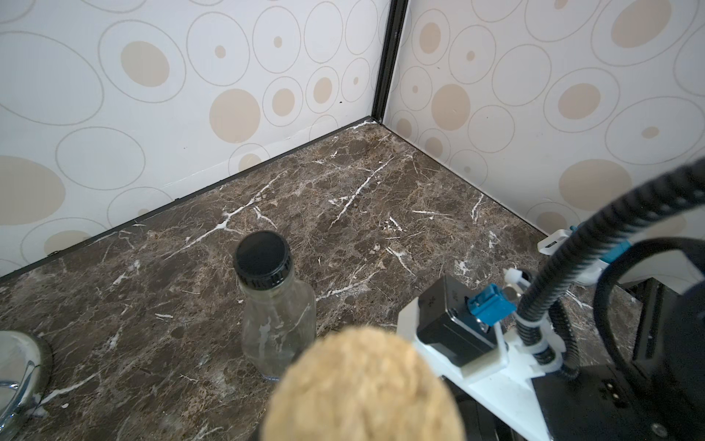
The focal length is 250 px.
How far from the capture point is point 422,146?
0.737m

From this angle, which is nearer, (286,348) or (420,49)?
(286,348)

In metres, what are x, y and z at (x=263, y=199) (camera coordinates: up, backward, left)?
(0.039, -0.506, 0.178)

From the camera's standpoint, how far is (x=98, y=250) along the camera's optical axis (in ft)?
1.321

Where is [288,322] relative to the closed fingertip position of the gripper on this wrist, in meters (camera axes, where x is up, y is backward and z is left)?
(-0.014, -0.070, 0.041)

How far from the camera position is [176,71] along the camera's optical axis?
394 mm

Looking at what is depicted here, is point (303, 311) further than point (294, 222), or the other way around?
point (294, 222)

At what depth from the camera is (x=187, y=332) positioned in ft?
1.129

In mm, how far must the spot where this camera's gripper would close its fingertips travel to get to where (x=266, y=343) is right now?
104

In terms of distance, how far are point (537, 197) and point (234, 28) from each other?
0.698m

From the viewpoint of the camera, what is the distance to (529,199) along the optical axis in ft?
1.923

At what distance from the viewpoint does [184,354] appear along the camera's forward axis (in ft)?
1.078

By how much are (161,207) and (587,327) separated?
78.8cm

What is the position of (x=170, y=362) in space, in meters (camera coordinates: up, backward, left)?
(-0.175, -0.321, 0.233)

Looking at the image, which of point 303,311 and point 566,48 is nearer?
point 303,311

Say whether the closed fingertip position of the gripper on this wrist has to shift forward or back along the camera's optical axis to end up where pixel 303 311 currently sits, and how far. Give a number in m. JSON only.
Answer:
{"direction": "forward", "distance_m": 0.086}

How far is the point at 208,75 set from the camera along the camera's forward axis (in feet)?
1.406

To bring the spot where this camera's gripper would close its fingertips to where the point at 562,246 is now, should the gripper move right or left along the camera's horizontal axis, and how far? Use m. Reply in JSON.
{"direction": "right", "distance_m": 0.079}

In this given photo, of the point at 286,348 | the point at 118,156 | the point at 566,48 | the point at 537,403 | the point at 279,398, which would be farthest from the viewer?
the point at 566,48

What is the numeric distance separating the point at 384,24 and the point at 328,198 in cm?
44.7

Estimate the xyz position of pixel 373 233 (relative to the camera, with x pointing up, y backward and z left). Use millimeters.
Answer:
(-26, -481, -46)

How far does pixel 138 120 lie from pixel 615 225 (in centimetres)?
55.2

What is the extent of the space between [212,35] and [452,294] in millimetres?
499

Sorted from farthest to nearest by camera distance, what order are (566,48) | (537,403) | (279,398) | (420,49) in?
1. (420,49)
2. (566,48)
3. (537,403)
4. (279,398)

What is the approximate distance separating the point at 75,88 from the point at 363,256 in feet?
1.542

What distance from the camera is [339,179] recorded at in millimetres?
563

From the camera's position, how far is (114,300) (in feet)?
1.180
